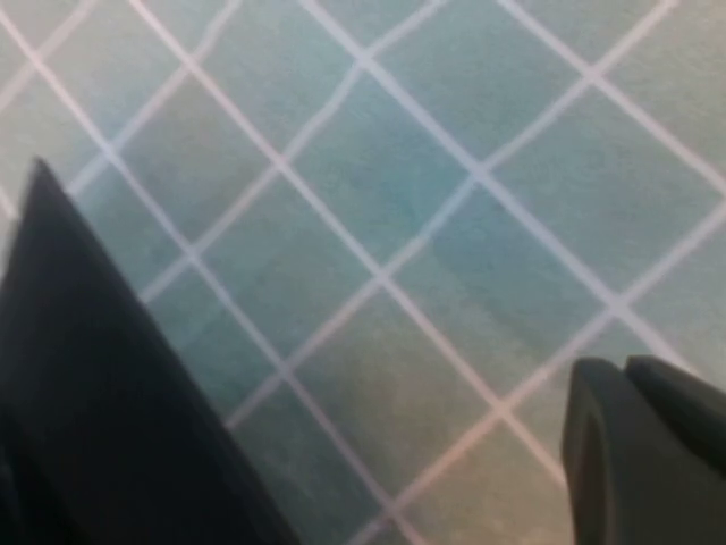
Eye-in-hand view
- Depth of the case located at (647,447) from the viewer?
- Looks like 0.086 metres.
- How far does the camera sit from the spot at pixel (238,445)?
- 0.195 metres, roughly.
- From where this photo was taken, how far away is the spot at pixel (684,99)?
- I'd estimate 0.174 metres.
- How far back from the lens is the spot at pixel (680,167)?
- It's roughly 0.171 metres from the lens.
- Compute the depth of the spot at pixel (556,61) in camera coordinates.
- I'd estimate 0.185 metres.
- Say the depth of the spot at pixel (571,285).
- It's 0.174 metres away.
